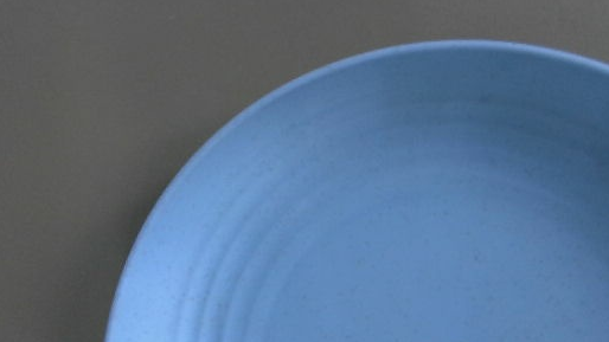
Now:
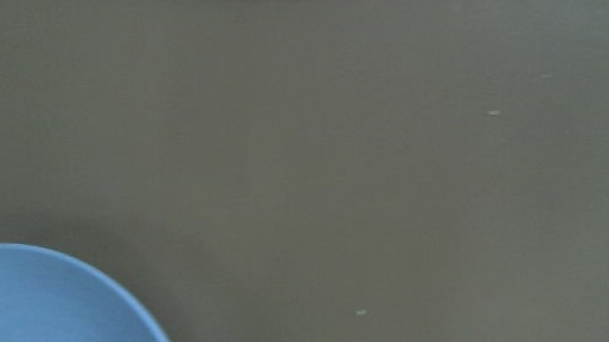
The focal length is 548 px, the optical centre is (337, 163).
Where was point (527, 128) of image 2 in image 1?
out of view
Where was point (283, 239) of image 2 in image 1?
out of view
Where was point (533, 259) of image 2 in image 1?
out of view
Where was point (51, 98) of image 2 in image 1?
out of view
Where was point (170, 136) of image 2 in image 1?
out of view
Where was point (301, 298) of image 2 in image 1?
out of view
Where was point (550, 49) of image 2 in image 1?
out of view
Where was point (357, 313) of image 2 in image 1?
out of view
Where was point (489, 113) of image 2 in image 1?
out of view
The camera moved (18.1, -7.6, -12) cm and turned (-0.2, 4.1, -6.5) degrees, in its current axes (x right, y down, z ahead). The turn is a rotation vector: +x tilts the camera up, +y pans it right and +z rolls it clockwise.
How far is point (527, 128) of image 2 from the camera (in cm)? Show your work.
Match in image 1: out of view, so can't triangulate
Depth by eye ≈ 27.8 cm
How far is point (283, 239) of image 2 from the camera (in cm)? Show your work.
Match in image 1: out of view, so can't triangulate
Depth by eye ≈ 29.2 cm
